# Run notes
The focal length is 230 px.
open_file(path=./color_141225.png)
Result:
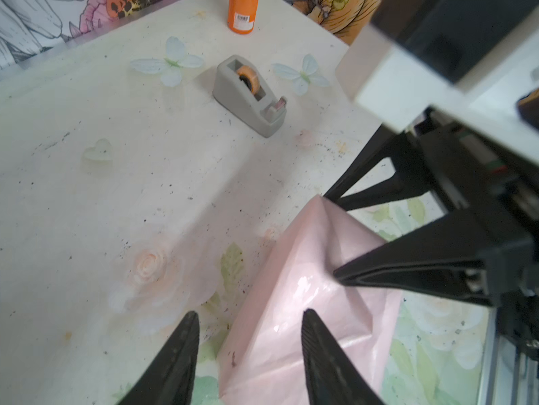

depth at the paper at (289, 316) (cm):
14.0
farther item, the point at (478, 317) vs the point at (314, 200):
point at (478, 317)
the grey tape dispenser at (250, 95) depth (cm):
32.7
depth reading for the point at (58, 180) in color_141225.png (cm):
25.2
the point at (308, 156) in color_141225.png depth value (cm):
36.4
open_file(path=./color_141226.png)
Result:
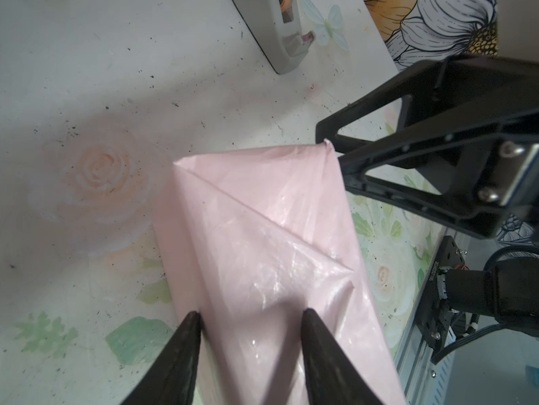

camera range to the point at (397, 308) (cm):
35.7
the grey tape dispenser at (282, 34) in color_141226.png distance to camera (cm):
27.1
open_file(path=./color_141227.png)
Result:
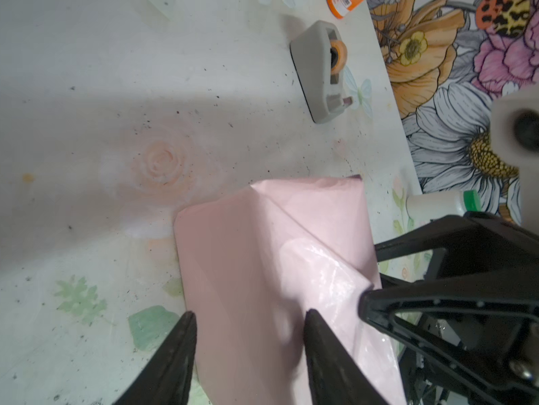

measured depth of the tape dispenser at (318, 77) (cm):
31.7
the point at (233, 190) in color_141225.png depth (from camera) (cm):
30.7
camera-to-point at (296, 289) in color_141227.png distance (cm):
9.8
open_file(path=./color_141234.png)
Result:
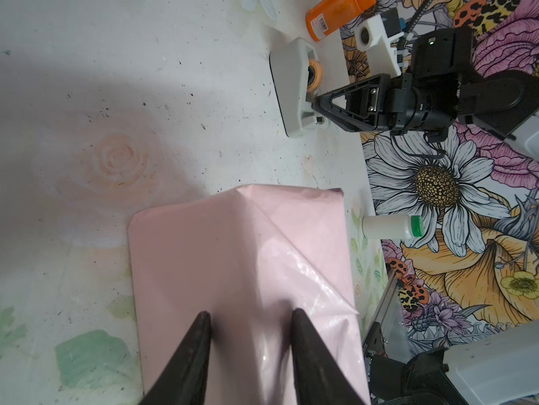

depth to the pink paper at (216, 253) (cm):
9.2
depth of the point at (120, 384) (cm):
15.2
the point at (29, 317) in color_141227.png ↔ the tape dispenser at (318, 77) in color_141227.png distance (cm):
36.6
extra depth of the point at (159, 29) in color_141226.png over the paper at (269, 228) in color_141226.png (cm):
12.5
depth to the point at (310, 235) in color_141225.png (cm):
16.3
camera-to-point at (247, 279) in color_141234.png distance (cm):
8.1
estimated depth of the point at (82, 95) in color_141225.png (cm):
30.2
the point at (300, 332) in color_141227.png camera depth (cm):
9.7
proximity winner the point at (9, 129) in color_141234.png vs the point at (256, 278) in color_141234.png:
point at (256, 278) in color_141234.png
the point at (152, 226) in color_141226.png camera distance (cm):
18.4
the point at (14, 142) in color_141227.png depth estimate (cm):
13.5
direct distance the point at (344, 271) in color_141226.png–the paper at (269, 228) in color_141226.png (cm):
4.2
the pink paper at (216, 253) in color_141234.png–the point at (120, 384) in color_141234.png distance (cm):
14.1
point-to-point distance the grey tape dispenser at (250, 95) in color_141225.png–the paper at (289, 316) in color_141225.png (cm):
28.5
